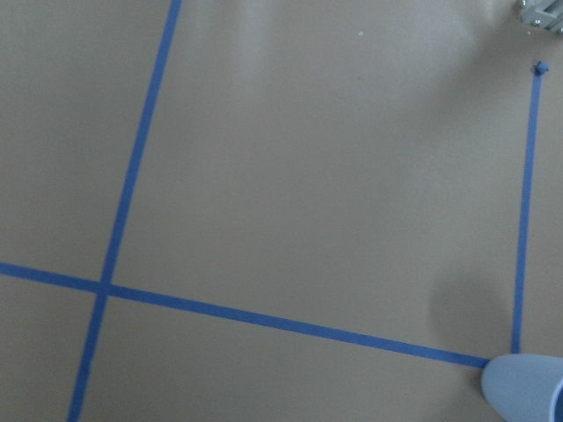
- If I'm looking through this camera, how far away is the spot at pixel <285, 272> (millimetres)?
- 391 millimetres
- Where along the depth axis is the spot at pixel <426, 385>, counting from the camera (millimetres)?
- 392 millimetres
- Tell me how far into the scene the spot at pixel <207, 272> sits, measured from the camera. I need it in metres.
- 0.382 metres
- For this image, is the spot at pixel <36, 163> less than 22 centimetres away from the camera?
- No
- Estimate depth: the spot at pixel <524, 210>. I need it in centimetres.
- 43.1 centimetres
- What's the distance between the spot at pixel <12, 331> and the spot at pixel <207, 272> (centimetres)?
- 17.4 centimetres
